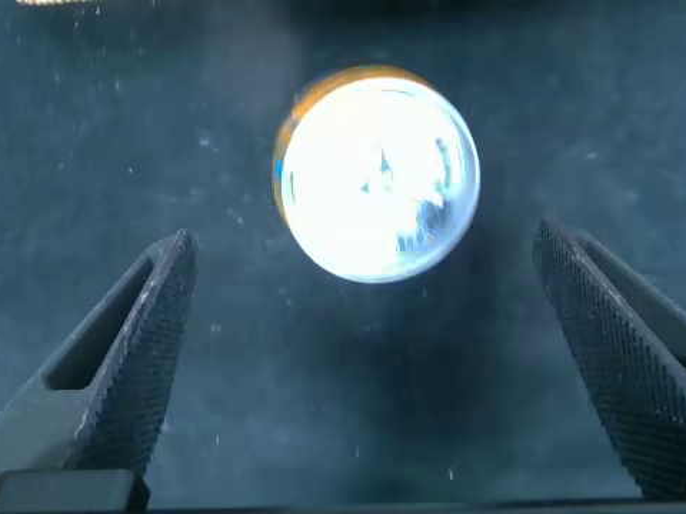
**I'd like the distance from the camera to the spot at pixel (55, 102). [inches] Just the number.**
7.7

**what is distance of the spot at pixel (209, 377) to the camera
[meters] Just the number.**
0.255

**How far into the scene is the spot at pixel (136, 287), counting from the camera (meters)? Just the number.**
0.101

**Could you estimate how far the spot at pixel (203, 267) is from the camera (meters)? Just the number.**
0.232

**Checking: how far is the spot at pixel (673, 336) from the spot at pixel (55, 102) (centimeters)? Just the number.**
23.1

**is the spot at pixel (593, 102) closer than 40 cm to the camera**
Yes

